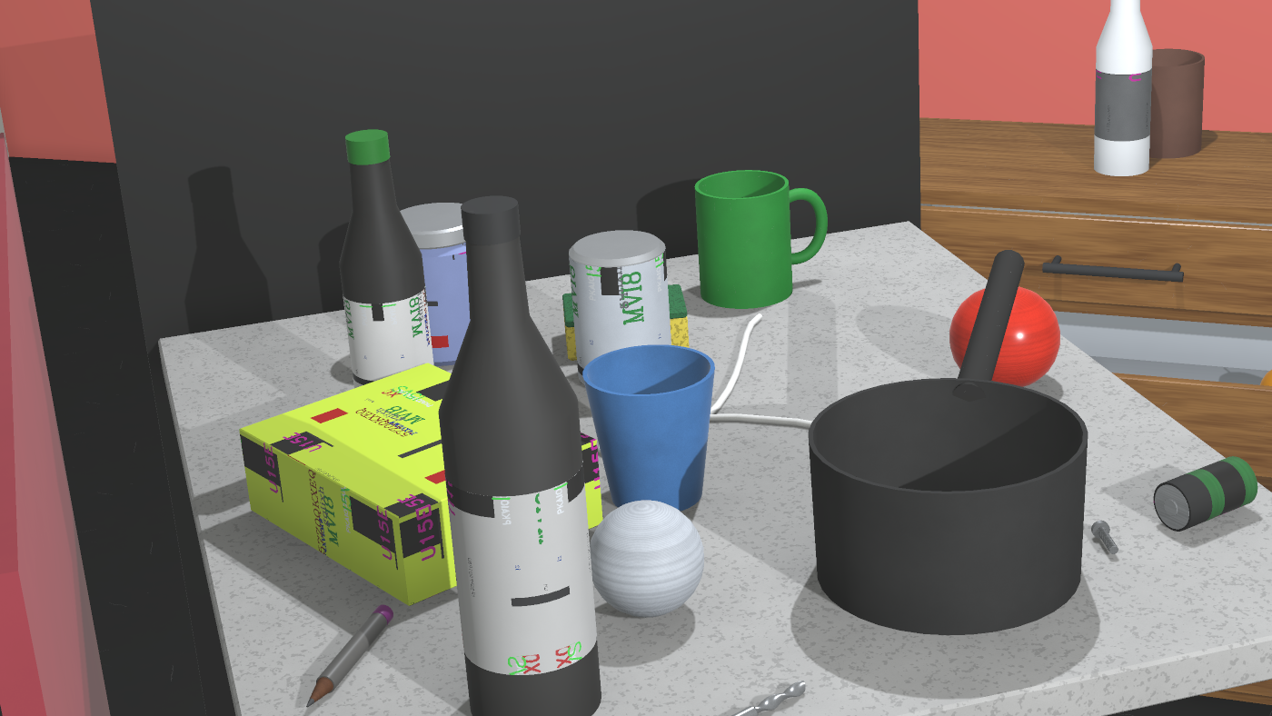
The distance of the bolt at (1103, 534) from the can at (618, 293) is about 0.43 m.
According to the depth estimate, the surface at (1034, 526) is 1.25 m from the camera.
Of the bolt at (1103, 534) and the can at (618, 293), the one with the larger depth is the can.
